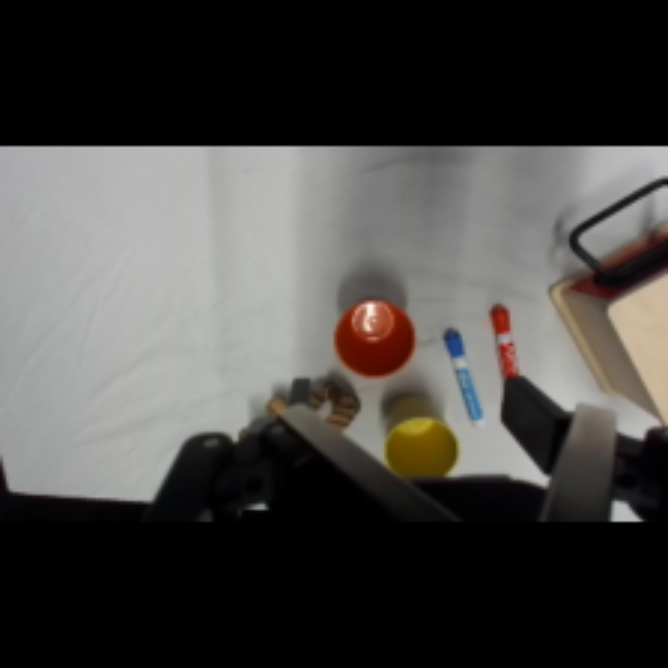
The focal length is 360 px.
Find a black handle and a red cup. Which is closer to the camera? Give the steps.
Black handle: at (609, 216), depth ≈ 35.0 cm
Red cup: at (374, 338), depth ≈ 41.8 cm
Compare the depths: 35.0 < 41.8
Closer to the camera: black handle
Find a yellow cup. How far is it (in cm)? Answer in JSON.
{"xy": [421, 445], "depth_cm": 43.0}
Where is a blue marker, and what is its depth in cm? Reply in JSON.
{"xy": [463, 374], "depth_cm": 42.0}
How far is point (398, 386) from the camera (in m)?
0.44
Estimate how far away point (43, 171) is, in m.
0.41
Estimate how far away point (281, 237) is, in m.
0.41
